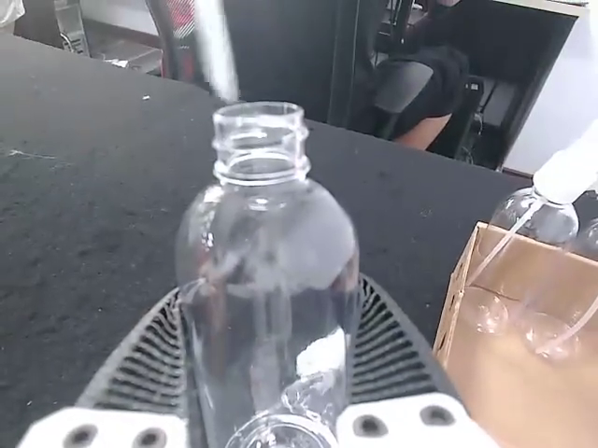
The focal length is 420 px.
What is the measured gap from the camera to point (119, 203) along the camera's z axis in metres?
0.326

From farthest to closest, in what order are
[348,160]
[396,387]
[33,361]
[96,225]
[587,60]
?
[587,60] → [348,160] → [96,225] → [33,361] → [396,387]

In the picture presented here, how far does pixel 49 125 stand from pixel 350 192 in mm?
293

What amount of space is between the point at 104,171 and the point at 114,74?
19.5 centimetres

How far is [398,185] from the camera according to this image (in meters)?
0.381

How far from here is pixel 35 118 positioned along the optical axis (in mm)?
417

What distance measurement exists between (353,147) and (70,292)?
281 millimetres

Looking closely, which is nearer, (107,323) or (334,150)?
(107,323)

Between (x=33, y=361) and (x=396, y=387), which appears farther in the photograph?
(x=33, y=361)

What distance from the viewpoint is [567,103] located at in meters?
1.415

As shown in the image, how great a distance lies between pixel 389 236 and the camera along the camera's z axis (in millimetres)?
329

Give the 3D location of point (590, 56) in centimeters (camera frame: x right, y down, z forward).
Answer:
(92.7, -50.4, 132.0)

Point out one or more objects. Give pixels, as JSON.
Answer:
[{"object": "uncapped bottle", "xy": [265, 272]}]

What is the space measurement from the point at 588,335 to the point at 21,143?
18.33 inches

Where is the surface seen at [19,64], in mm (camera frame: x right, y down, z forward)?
(-326, -182, 505)

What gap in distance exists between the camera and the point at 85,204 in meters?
0.322

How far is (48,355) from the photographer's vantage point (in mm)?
232

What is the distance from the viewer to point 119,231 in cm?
30.3
